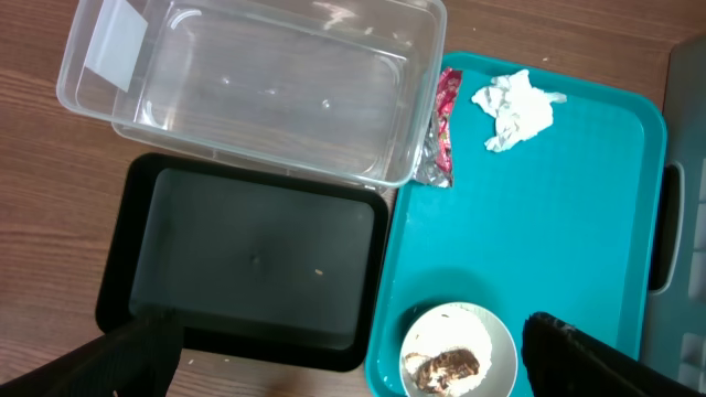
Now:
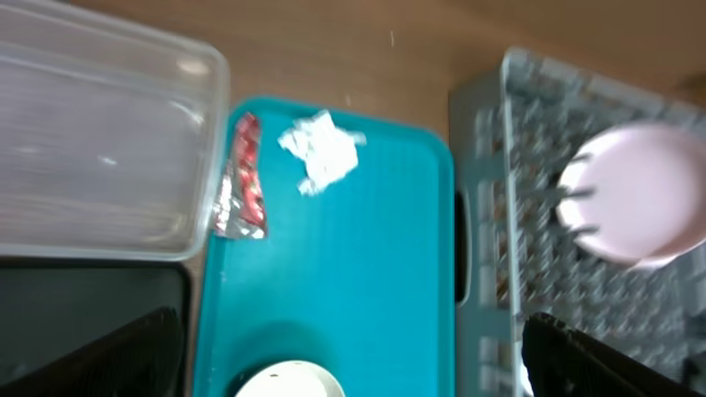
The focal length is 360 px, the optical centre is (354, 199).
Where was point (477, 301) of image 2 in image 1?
[685, 291]
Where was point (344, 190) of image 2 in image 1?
[533, 149]
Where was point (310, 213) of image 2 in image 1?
[495, 169]
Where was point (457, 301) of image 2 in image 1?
[650, 289]
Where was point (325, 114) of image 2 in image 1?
[524, 74]
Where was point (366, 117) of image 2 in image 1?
[568, 79]
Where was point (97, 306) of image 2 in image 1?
[310, 223]
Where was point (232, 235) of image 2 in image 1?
[421, 179]
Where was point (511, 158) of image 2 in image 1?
out of view
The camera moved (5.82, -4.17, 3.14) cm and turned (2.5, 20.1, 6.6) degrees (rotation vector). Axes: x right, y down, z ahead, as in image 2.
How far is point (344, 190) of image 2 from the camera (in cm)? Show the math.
In image 1: (533, 149)
Lens distortion: small
Corrected for the turn = (533, 149) rotated by (-2.5, -20.1, -6.6) degrees = (389, 158)
Parallax in x = 389 - 344 = 45 px
Pixels from centre = 389 - 354 = 35 px
Depth = (focal length × move right - pixels from centre × move ahead) / parallax = (360 × 5.82 - 35 × 3.14) / 45 = (2095.2 - 109.9) / 45 = 1985.3 / 45 = 44.1 cm
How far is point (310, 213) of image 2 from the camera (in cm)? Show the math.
In image 1: (495, 169)
Lens distortion: small
Corrected for the turn = (495, 169) rotated by (-2.5, -20.1, -6.6) degrees = (359, 179)
Parallax in x = 359 - 310 = 49 px
Pixels from centre = 359 - 354 = 5 px
Depth = (focal length × move right - pixels from centre × move ahead) / parallax = (360 × 5.82 - 5 × 3.14) / 49 = (2095.2 - 15.7) / 49 = 2079.5 / 49 = 42.4 cm
